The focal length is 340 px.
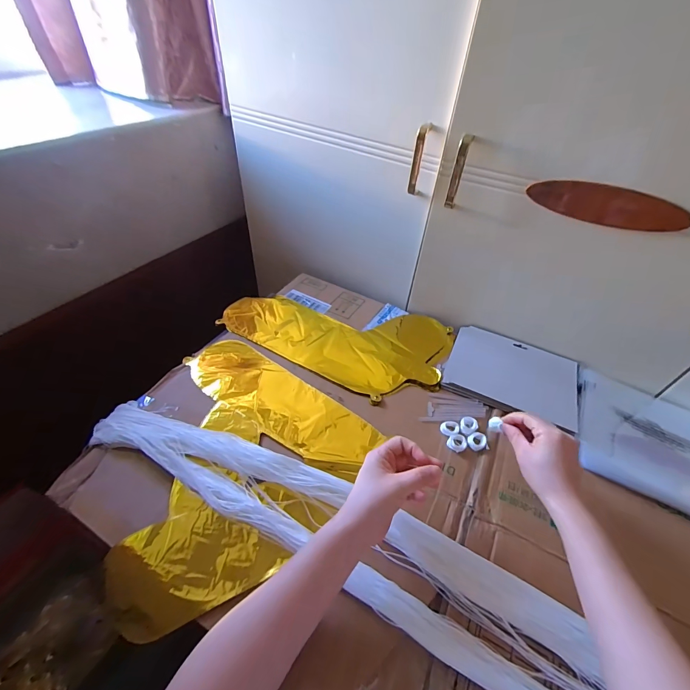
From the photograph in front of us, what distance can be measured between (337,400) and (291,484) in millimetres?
148

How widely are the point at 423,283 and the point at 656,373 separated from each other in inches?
16.38

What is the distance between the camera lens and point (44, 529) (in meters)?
0.786

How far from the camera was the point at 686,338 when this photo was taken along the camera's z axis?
0.512m

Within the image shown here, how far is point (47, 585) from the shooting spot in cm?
83.1

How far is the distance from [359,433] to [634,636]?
1.057 ft

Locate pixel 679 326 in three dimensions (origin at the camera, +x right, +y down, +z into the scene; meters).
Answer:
(0.502, -0.028, 0.510)

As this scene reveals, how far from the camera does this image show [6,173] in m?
0.531

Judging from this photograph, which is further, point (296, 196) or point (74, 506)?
point (296, 196)

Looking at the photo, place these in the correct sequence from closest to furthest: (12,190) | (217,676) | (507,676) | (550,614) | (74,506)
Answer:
(217,676), (507,676), (550,614), (74,506), (12,190)

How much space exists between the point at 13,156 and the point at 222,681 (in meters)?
0.756

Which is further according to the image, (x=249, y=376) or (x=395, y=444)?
(x=249, y=376)

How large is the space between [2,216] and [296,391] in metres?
0.547

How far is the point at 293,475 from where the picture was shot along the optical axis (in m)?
0.423

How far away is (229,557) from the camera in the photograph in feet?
1.296

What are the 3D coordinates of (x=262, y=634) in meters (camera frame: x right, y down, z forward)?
(-0.073, 0.256, 0.300)

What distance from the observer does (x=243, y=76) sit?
0.688m

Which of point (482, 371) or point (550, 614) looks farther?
point (482, 371)

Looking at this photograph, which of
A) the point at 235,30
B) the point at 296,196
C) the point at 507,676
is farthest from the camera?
the point at 296,196

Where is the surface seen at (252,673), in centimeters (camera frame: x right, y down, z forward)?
(-7.9, 28.4, 29.3)

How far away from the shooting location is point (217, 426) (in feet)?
1.614

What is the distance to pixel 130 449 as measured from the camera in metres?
0.464

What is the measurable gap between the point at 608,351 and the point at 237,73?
2.871ft
